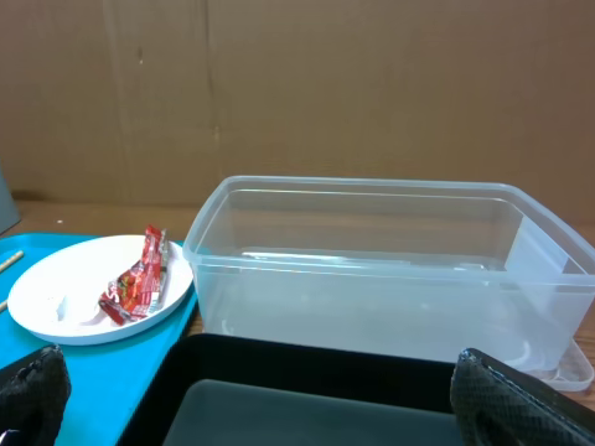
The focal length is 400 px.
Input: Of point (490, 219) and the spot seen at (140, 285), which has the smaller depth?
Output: In this photo, of point (490, 219) and the spot seen at (140, 285), the one closer to the camera is the spot seen at (140, 285).
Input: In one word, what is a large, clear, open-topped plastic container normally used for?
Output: Storage
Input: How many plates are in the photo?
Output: There is one plate.
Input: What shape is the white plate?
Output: Round
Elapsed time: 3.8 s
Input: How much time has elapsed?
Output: The elapsed time is 3.8 s.
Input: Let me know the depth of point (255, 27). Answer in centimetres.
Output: Relative to the camera, point (255, 27) sits at a depth of 52.8 cm.
